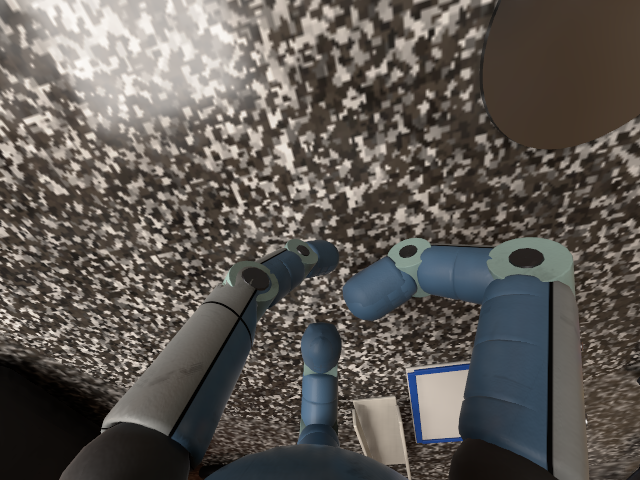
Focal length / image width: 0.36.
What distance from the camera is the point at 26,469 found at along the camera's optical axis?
251mm

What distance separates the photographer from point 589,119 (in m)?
0.13

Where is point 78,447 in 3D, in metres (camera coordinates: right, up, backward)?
(-0.286, -0.246, -0.296)

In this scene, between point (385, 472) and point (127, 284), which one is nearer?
point (385, 472)

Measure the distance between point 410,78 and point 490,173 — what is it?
0.07 meters

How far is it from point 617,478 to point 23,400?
2.708 feet

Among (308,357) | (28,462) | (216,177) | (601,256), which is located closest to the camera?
(308,357)

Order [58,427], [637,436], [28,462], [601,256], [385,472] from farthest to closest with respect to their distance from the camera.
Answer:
1. [637,436]
2. [58,427]
3. [28,462]
4. [601,256]
5. [385,472]

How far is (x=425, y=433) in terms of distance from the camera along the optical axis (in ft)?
1.07

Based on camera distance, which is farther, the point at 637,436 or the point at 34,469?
the point at 637,436

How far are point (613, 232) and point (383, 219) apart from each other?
156mm

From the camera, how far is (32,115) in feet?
0.46

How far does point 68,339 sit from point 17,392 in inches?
3.47

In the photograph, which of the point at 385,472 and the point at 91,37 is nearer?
the point at 385,472

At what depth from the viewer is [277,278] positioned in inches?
3.55

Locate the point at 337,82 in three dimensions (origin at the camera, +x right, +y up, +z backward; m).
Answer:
(0.009, 0.081, -0.128)

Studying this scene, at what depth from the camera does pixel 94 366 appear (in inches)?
10.65

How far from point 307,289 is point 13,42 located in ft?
0.70

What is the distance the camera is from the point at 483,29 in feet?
0.38

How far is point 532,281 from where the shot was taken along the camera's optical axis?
0.195 ft

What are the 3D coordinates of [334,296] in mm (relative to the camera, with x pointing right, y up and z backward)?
(12, -47, -206)

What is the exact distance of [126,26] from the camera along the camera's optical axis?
118 mm

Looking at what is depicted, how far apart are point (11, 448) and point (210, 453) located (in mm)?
235
